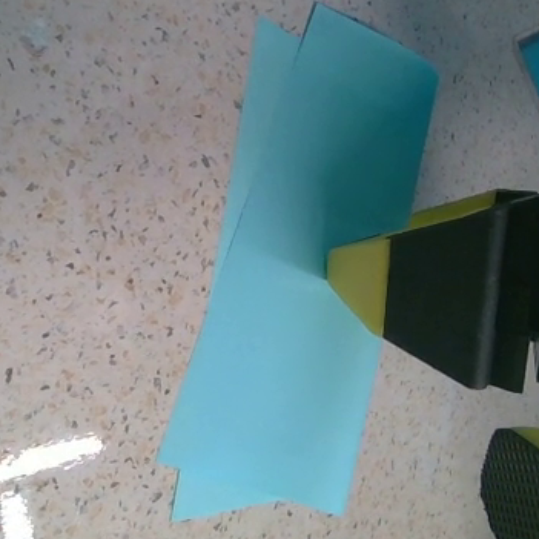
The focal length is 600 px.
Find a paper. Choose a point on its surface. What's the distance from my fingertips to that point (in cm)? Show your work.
Where the fingertips would meet: pixel (201, 452), depth ≈ 9.3 cm
Paper: pixel (266, 424), depth ≈ 24.7 cm
Forward = object depth − fingertip depth = 24.7 − 9.3 = 15.4 cm
Right of the fingertips ≈ 2.9 cm
Down from the fingertips ≈ 4.5 cm
Straight-line distance = √(forward² + right² + down²) = √(15.4² + 2.9² + 4.5²) = 16.3 cm
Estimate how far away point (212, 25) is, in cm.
21.0
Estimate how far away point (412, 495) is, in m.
0.337
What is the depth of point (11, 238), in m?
0.167
